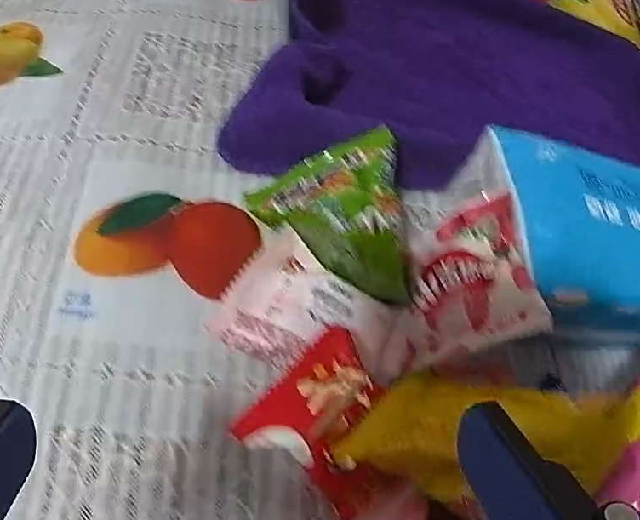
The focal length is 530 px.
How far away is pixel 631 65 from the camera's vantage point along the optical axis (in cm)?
38.9

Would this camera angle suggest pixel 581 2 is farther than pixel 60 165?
Yes

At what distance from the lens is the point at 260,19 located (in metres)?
0.330

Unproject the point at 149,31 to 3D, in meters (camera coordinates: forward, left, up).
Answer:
(0.299, 0.106, 0.148)

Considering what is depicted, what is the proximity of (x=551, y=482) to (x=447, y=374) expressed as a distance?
0.117 metres

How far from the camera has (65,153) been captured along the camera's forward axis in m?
0.235

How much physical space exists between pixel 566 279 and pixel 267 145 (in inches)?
5.79

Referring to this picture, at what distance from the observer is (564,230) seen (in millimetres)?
200

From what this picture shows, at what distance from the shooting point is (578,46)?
39.6cm

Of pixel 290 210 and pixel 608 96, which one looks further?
pixel 608 96

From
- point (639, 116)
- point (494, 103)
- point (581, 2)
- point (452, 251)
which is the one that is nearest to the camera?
point (452, 251)

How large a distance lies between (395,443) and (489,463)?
0.181ft

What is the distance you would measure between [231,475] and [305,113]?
15.8cm

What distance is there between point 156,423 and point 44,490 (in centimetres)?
5.0

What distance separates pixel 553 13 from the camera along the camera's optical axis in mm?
384

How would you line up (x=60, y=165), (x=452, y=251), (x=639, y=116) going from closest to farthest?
(x=452, y=251), (x=60, y=165), (x=639, y=116)

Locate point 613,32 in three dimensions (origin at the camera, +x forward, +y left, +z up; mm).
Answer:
(403, -283, 208)

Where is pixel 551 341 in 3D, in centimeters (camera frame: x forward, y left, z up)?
(22.9, -11.1, -3.8)

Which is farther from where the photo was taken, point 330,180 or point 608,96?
point 608,96

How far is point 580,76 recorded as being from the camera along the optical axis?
1.265ft

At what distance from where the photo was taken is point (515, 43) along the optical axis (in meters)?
0.384

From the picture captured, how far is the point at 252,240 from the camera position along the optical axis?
0.764ft
